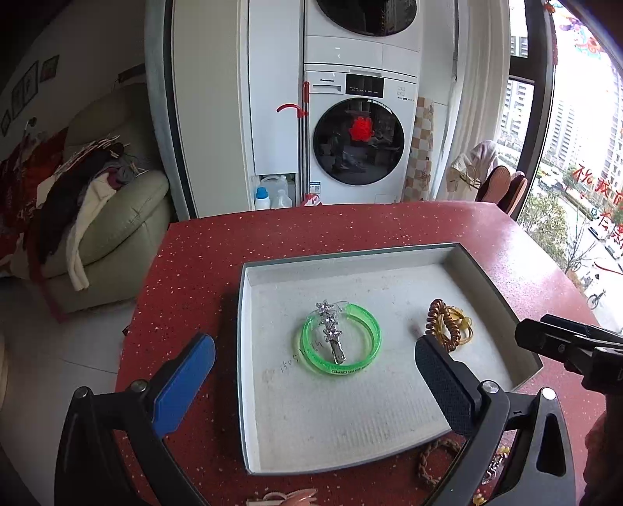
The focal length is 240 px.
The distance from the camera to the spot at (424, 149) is 1203mm.
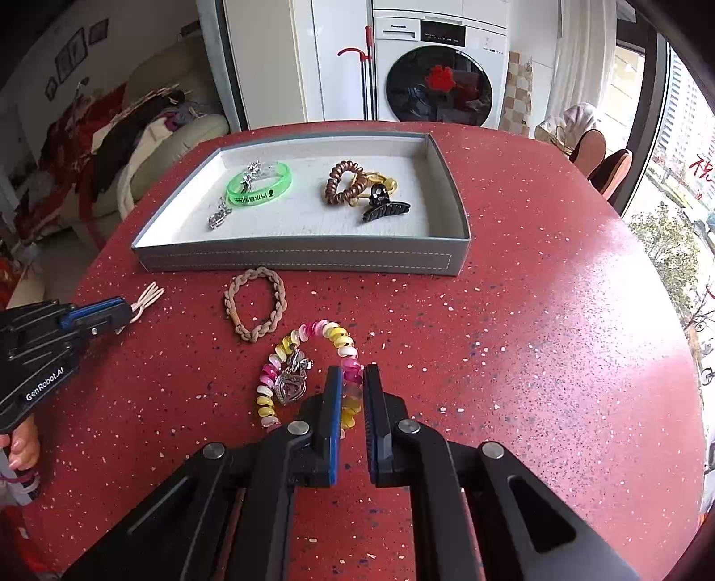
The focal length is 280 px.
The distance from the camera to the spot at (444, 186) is 229mm.
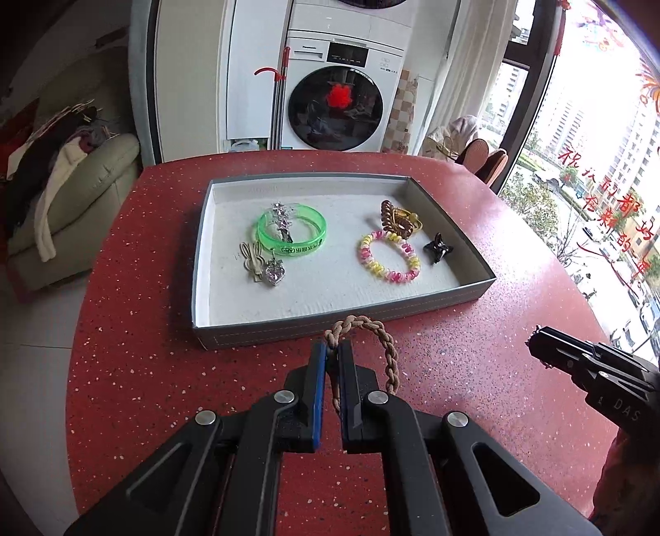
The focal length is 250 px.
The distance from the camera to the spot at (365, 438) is 66mm.
